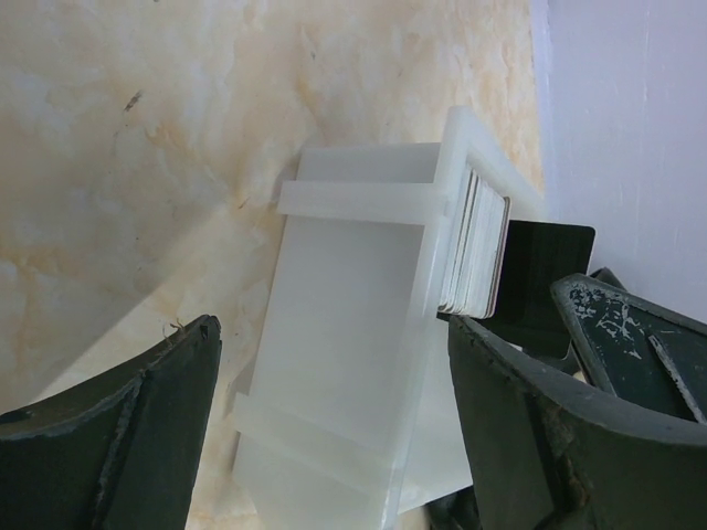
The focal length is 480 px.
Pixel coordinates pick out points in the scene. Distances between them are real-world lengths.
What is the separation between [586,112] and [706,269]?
0.703ft

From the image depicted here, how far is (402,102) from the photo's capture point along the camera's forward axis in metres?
0.276

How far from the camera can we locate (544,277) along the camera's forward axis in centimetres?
21.2

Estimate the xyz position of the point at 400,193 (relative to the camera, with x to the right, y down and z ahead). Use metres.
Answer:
(0.016, -0.025, 0.167)

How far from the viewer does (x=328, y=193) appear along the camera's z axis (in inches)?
7.31

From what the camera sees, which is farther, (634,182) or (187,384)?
(634,182)

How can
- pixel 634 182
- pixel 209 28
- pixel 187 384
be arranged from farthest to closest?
pixel 634 182, pixel 209 28, pixel 187 384

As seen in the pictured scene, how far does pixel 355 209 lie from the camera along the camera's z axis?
6.96 inches

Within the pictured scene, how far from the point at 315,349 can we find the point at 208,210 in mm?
66

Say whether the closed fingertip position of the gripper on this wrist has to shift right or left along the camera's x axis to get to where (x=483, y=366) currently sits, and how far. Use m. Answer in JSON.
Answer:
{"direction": "right", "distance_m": 0.038}

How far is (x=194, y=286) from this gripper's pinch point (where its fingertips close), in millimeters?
59

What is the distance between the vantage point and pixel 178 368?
106 millimetres

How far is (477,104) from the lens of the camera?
1.187 ft

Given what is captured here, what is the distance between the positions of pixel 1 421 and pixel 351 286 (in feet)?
0.400

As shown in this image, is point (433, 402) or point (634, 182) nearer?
point (433, 402)

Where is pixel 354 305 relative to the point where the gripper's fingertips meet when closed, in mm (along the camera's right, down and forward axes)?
(7, -4, 27)

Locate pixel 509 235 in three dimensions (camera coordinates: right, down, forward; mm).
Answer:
(70, -13, 218)

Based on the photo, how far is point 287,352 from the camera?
191mm

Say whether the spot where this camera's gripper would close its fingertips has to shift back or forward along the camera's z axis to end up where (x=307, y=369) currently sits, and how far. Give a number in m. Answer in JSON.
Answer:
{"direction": "forward", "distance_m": 0.033}

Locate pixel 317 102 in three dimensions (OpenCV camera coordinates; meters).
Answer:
(-0.017, -0.074, 0.217)

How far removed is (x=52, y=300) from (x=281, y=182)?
10.2 centimetres

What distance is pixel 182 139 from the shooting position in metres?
0.163

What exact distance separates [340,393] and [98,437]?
10.5cm

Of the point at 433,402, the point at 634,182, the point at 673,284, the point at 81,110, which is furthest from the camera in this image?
the point at 673,284

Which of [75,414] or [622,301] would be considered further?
[622,301]

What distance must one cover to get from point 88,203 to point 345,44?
14.6 cm

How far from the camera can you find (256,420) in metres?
0.184
